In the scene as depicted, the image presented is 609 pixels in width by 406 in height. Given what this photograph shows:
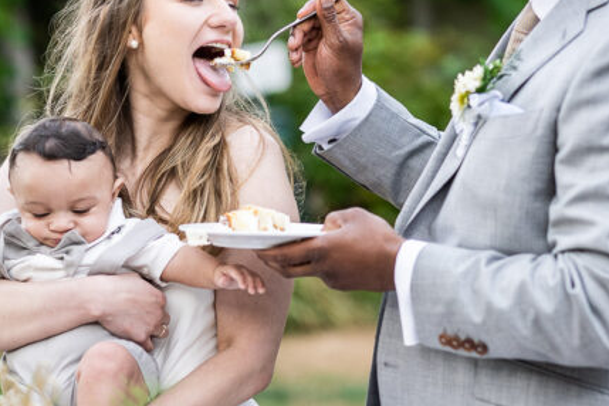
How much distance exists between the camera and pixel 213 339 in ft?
9.11

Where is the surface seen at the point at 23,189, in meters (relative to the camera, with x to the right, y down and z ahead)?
(-0.51, -0.02, 2.56)

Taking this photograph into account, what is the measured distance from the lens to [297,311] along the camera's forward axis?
9.37 meters

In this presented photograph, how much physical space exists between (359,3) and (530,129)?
818cm

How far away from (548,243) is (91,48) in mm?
1176

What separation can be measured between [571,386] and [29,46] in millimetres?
9082

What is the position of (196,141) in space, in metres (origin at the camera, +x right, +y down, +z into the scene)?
(-0.22, -0.13, 2.87)

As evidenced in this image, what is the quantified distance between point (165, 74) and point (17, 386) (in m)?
0.93

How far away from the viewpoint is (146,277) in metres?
2.64

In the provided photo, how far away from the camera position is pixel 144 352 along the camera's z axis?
2.59 m

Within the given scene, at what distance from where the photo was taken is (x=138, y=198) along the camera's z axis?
2.84 metres

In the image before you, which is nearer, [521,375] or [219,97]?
[521,375]

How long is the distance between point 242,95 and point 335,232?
0.99 m

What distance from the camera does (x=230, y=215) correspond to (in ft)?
7.72

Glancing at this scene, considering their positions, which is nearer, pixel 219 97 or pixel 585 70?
pixel 585 70

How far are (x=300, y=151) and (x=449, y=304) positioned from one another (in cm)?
737

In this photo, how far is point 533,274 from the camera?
82.0 inches

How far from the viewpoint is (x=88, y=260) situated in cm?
259

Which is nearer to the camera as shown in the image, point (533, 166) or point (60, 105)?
point (533, 166)

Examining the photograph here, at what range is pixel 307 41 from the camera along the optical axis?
2811 millimetres

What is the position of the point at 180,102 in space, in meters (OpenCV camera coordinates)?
(-0.25, -0.20, 2.82)
